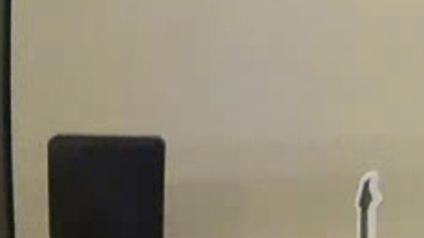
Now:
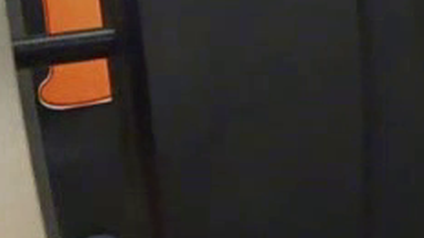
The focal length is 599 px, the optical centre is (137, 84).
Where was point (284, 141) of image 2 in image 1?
out of view
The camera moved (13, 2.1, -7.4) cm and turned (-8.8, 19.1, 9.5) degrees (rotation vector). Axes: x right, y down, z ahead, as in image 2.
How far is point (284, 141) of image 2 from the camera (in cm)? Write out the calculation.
Match in image 1: out of view, so can't triangulate
Depth ≈ 102.2 cm
